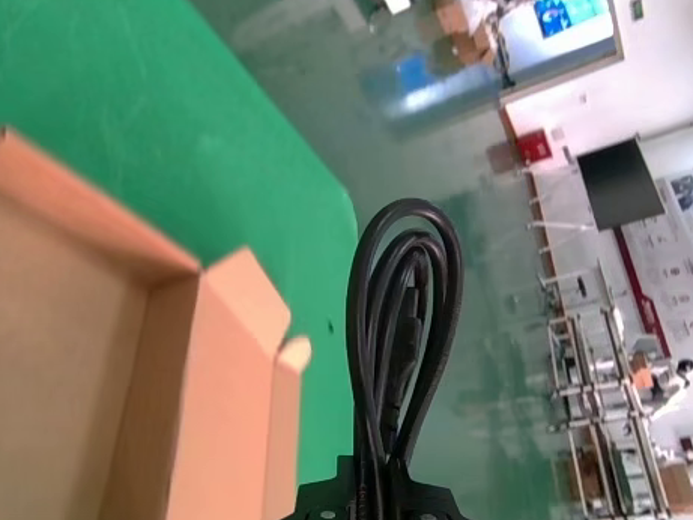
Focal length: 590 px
For the surface at (x=424, y=39) versus the surface at (x=160, y=56), closer to the camera is the surface at (x=160, y=56).
For the surface at (x=647, y=272) versus the surface at (x=478, y=260), closer to the camera is the surface at (x=478, y=260).
The real-world distance between the surface at (x=617, y=122) and the surface at (x=424, y=39) is approximately 9 feet.
The camera is separated from the surface at (x=617, y=122) by 21 feet.
From the viewpoint of this photo, the surface at (x=547, y=30) is 20 feet away.
In the real scene, the surface at (x=514, y=133) and the surface at (x=547, y=30) are separated by 4 feet, point to point.
The range from the camera to the surface at (x=514, y=133) is 23 feet.
